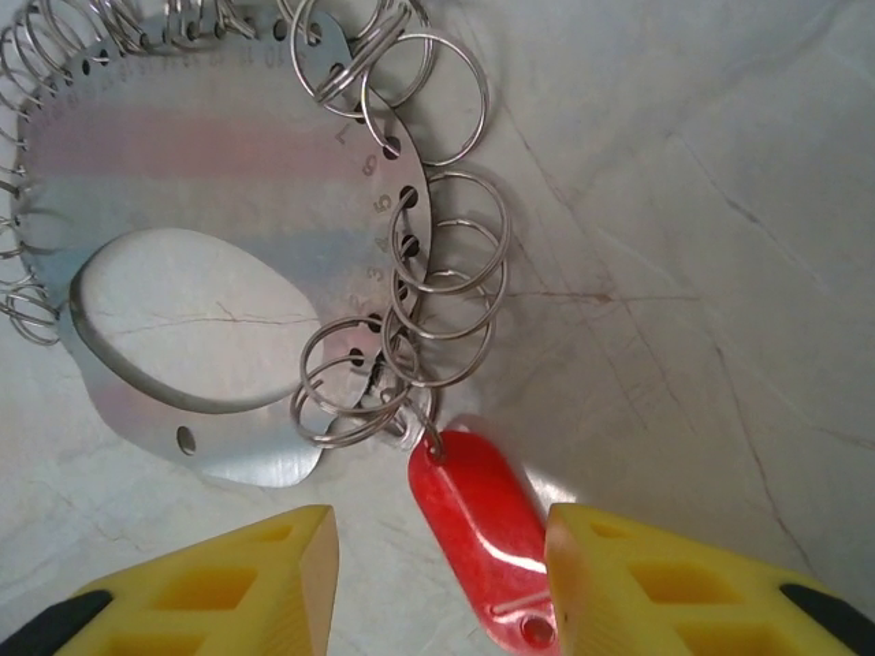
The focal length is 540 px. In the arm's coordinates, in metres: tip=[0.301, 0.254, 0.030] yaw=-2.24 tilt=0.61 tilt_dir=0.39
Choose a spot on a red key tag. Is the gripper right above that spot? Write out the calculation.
Red key tag: pixel (481, 515)
Where the gripper would land: (475, 499)
Gap right in the image ≈ 0.001 m
Gap up in the image ≈ -0.003 m
Image right, in the arm's axes = (cos(yaw), sin(yaw)) = (cos(-2.24), sin(-2.24)) = (-0.620, -0.784)
Image up, in the arm's axes = (-sin(yaw), cos(yaw)) = (0.784, -0.620)
Move = gap right × image right + gap up × image up = 0.001 × (-0.620, -0.784) + (-0.003) × (0.784, -0.620) = (-0.003, 0.001) m
Target = tip + move = (0.301, 0.254) + (-0.003, 0.001) = (0.298, 0.255) m
Distance to move = √((-0.003)² + 0.001²) = 0.003 m
Lined up (within 0.02 m)? 0.003 < 0.02, so yes
